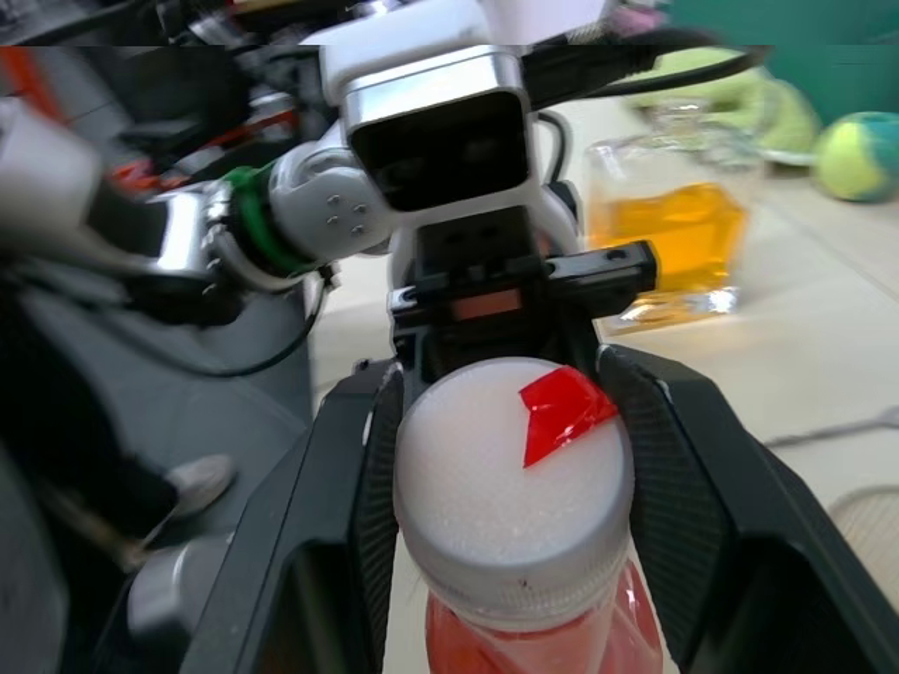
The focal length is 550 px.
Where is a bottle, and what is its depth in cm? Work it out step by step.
Position in the image: (520, 548)
Endpoints: (406, 543), (628, 508)
Size in pixels = √((628 − 406)² + (543 − 508)²) = 225 px
Real size ≈ 3.3 cm
Distance from the camera = focal length × real size / size in pixels = 550 × 3.3 / 225 = 8.1 cm
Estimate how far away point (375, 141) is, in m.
0.12
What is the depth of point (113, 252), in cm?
27.9
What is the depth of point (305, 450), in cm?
7.4
